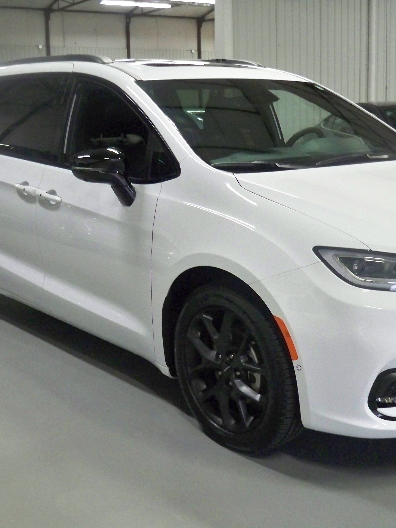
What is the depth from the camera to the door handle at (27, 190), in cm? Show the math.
Edges: (15, 183), (36, 195)
Actual size across the line of sight ≈ 14.0 cm
Apparent size = √((36 - 15)² + (195 - 183)²) = 24 px
Focal length ≈ 710 px
Depth = focal length · actual size / apparent size = 710 · 14.0 / 24 = 414.2 cm
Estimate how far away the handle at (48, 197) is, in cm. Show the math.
Edges: (36, 193), (61, 201)
Actual size across the line of sight ≈ 14.2 cm
Apparent size = √((61 - 36)² + (201 - 193)²) = 26 px
Depth = focal length · actual size / apparent size = 710 · 14.2 / 26 = 387.8 cm
